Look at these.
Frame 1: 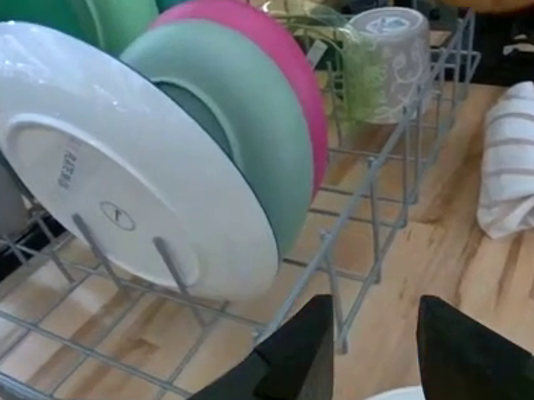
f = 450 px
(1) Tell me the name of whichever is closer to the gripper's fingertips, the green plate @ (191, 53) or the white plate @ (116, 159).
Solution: The white plate.
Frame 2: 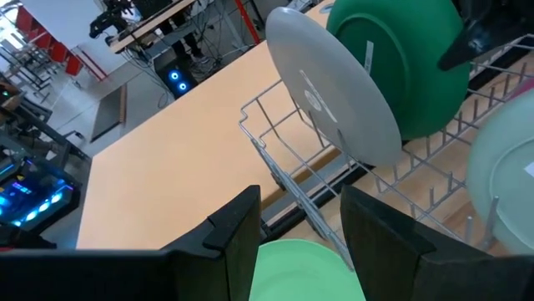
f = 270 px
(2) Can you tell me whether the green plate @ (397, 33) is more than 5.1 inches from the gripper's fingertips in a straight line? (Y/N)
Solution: Y.
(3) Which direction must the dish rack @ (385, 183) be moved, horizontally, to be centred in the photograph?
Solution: Left.
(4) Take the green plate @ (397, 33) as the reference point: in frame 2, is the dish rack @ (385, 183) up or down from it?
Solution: Down.
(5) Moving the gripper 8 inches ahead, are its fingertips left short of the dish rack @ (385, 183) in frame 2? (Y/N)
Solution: Y.
